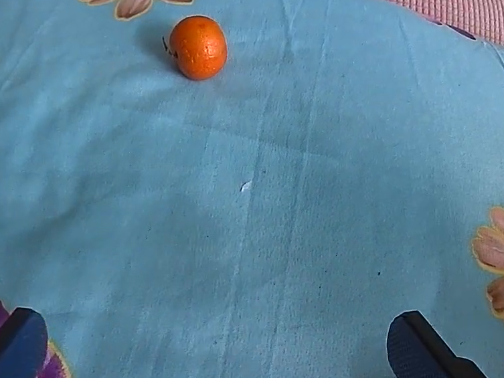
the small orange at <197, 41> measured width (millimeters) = 30
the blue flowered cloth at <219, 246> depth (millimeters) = 176
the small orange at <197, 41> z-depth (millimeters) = 209
